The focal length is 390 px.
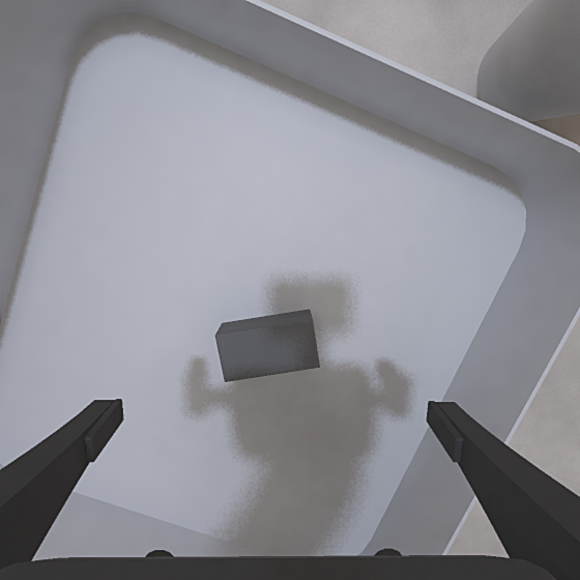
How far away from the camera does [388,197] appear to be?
23.7 cm

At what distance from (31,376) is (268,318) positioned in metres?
0.162

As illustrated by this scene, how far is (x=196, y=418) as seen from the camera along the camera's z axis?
0.866 feet

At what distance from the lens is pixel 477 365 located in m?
0.241

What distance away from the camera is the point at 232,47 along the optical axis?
0.213m

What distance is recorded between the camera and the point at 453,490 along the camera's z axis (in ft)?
0.723

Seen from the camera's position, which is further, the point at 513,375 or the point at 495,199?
the point at 495,199

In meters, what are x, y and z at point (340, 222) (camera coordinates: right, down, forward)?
(0.031, -0.042, 0.240)

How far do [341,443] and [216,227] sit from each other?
0.552ft

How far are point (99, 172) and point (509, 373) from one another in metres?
0.260

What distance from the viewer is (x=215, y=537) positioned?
0.283 meters

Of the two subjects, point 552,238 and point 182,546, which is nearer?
point 552,238

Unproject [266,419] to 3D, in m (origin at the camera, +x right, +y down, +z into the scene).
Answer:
(-0.016, 0.088, 0.265)

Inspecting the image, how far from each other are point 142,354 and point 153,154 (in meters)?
0.125

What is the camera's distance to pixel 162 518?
279 mm

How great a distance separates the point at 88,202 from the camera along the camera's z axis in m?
0.235
